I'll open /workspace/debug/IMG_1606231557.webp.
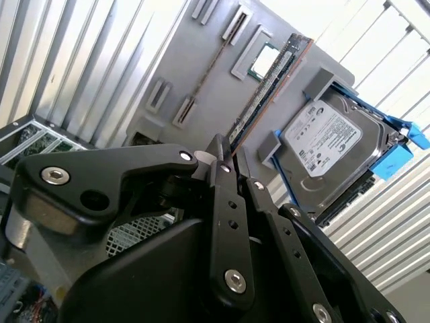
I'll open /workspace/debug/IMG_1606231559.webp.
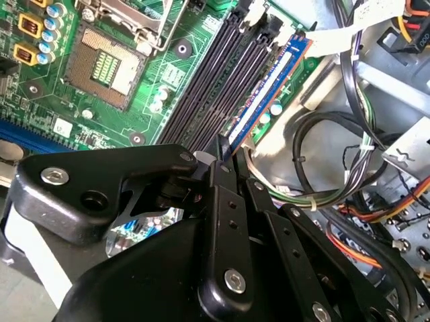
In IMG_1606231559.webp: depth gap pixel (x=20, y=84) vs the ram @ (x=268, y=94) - 0.04 m
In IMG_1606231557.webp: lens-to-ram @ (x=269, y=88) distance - 0.14 m
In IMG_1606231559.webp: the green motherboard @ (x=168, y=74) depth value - 0.17 m
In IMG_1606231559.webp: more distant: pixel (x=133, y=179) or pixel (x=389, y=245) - Pixel (x=389, y=245)
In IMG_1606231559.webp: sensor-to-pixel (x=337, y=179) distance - 0.24 m
